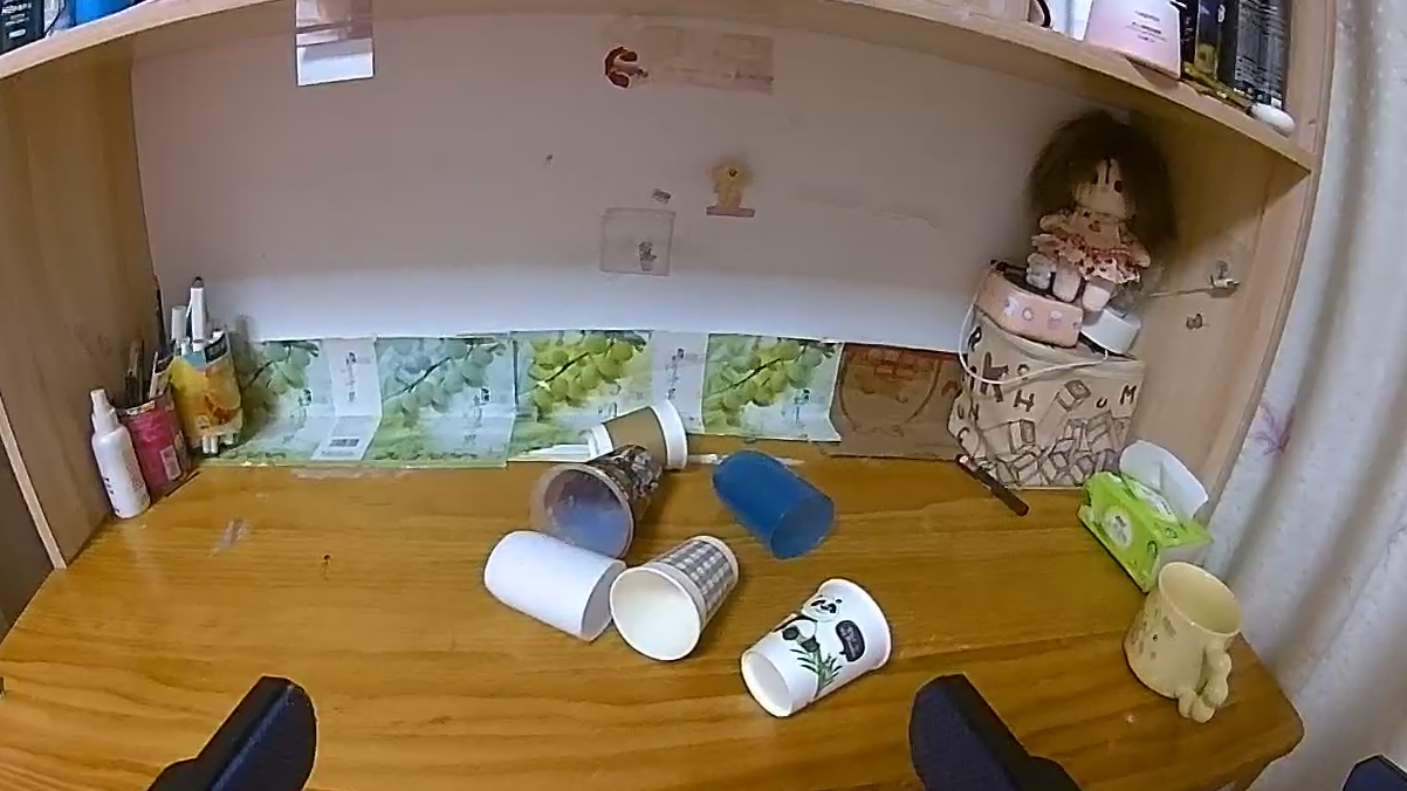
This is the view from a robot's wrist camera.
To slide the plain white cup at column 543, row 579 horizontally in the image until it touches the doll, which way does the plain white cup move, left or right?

Right

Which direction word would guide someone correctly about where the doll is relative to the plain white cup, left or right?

Right

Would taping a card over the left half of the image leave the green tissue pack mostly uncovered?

Yes

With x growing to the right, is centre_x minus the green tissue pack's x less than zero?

Yes

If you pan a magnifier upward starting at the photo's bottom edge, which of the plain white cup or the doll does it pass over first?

The plain white cup

